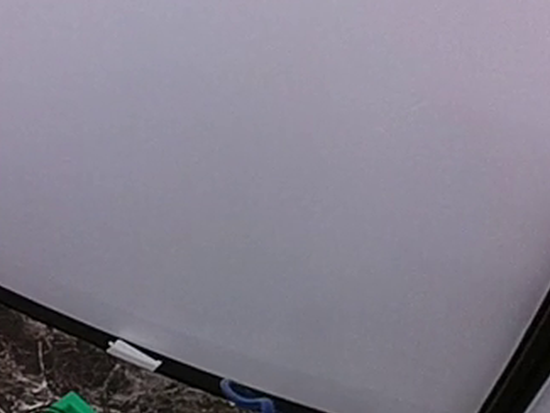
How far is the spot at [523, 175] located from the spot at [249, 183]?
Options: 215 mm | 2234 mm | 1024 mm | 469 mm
215 mm
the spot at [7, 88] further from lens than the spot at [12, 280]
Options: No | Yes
No
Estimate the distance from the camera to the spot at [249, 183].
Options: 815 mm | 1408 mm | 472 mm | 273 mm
472 mm
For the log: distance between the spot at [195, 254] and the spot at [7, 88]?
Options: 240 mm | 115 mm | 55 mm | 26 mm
240 mm
